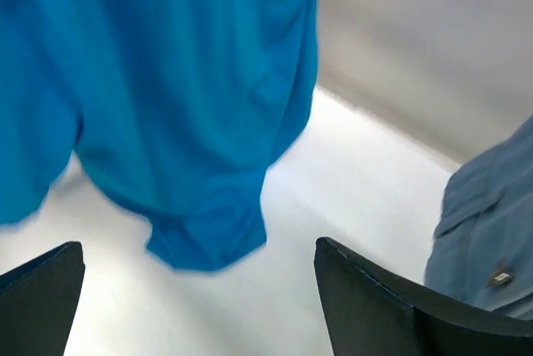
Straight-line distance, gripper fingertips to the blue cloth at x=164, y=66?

About 10.0 in.

